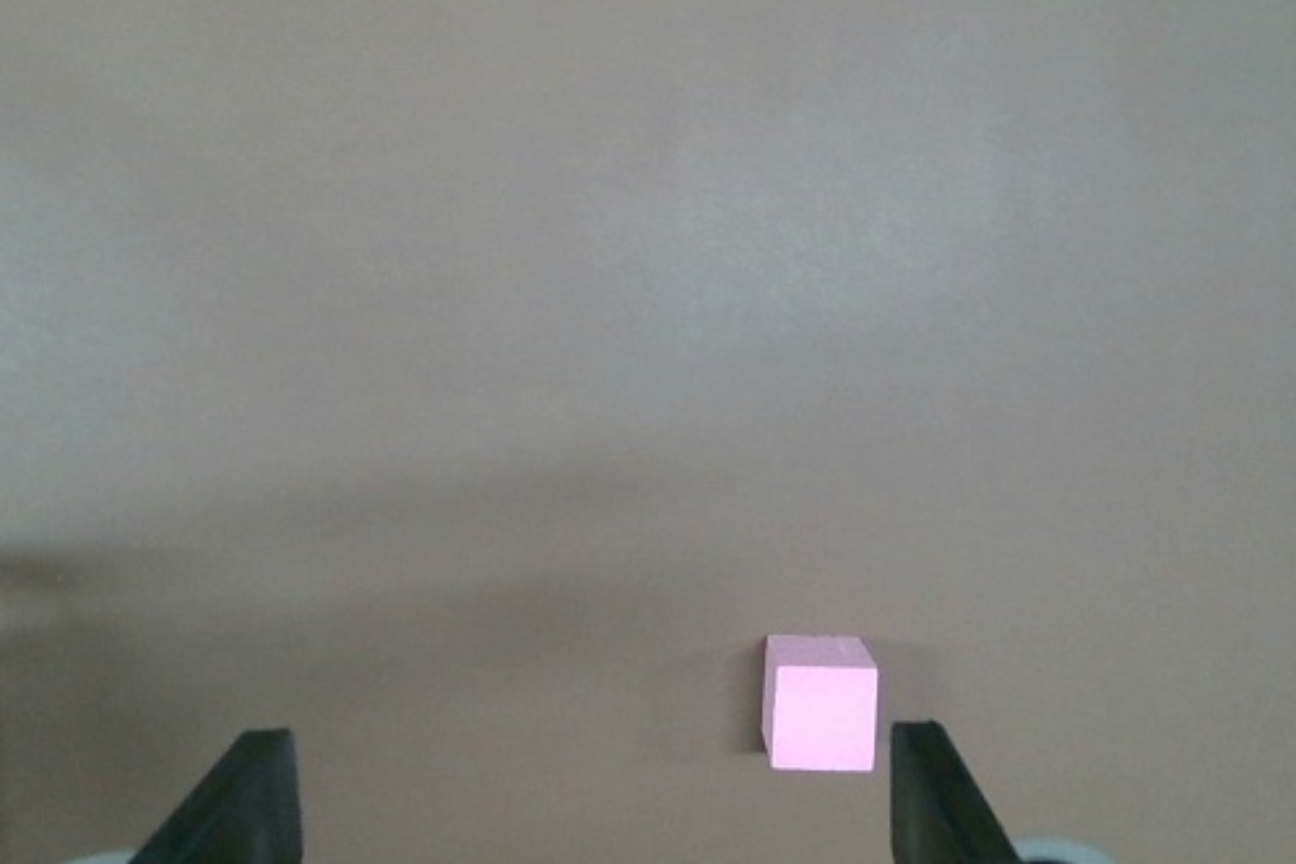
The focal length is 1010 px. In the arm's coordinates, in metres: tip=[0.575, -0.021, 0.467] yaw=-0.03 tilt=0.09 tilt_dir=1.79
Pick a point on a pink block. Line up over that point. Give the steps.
Pink block: pixel (818, 677)
Going straight down, the gripper lands at: (659, 447)
Offset right in the picture ≈ 0.091 m
Offset up in the picture ≈ -0.129 m
Picture right, in the arm's axes = (cos(yaw), sin(yaw)) = (cos(-0.03), sin(-0.03)) = (1.000, -0.030)
Picture up, in the arm's axes = (-sin(yaw), cos(yaw)) = (0.030, 1.000)
Move = offset right × picture right + offset up × picture up = 0.091 × (1.000, -0.030) + (-0.129) × (0.030, 1.000) = (0.087, -0.132) m
New position = tip + move = (0.575, -0.021) + (0.087, -0.132) = (0.662, -0.153) m
Distance to move = √(0.087² + (-0.132)²) = 0.158 m
Lined up before the move (within 0.02 m)? 0.158 ≥ 0.02, so no
